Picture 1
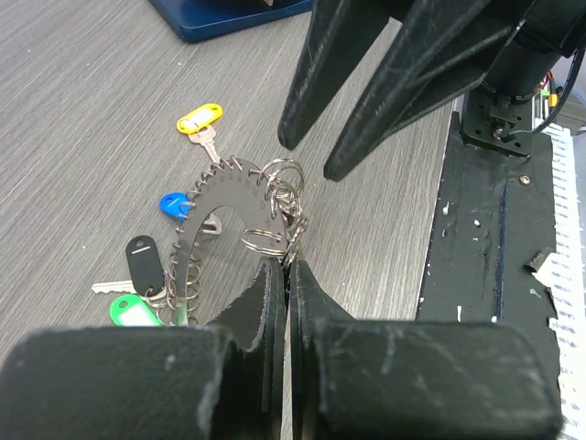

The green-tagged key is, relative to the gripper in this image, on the left.
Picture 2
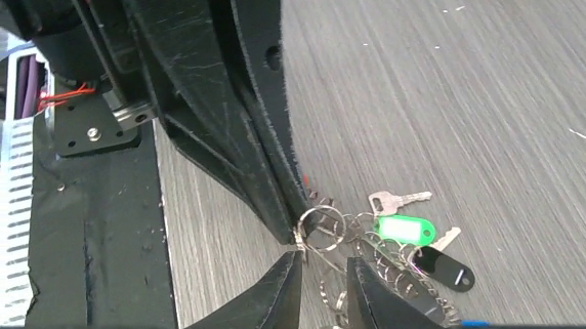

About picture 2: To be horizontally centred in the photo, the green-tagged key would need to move left.
